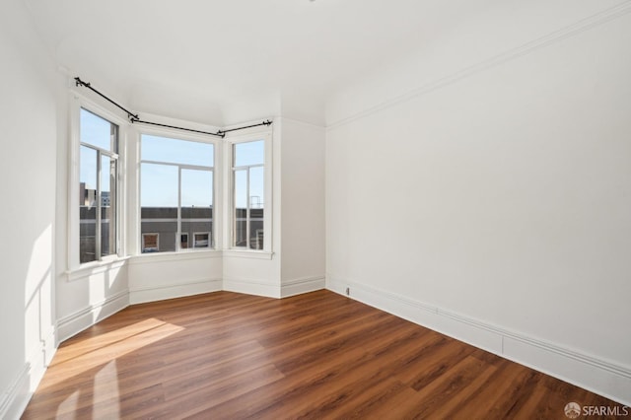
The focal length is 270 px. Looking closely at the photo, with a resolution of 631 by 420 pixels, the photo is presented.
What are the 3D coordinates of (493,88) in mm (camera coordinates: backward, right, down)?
(-2607, 1748, -1196)

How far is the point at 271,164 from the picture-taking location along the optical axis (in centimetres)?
428

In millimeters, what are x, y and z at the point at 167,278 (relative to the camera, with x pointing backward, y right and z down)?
(-4156, -2323, 1073)

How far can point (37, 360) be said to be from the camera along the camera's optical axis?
7.09 ft

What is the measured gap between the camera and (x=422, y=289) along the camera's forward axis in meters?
3.21

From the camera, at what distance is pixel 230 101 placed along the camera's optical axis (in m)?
4.48

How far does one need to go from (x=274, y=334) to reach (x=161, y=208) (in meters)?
2.76

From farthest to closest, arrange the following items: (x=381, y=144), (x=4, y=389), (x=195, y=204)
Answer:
1. (x=195, y=204)
2. (x=381, y=144)
3. (x=4, y=389)

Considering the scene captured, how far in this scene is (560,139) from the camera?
86.7 inches

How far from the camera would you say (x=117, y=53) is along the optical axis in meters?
3.13

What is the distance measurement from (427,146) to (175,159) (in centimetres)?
382

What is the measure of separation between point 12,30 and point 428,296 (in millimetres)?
4327

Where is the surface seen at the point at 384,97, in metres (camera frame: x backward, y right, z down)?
(-3.66, 0.94, -1.56)

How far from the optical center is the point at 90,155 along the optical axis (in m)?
3.30

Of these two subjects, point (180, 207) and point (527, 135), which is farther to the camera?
point (180, 207)

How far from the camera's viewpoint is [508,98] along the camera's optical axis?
2502 millimetres

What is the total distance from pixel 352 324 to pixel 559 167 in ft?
8.43

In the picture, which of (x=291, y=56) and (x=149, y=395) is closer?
(x=149, y=395)

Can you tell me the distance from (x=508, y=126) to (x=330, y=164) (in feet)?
8.57

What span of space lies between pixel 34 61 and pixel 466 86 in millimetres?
3939

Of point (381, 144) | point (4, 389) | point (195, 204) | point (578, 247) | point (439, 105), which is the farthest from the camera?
point (195, 204)

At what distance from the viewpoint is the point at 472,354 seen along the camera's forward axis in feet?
8.30

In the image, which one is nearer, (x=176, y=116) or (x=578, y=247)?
(x=578, y=247)
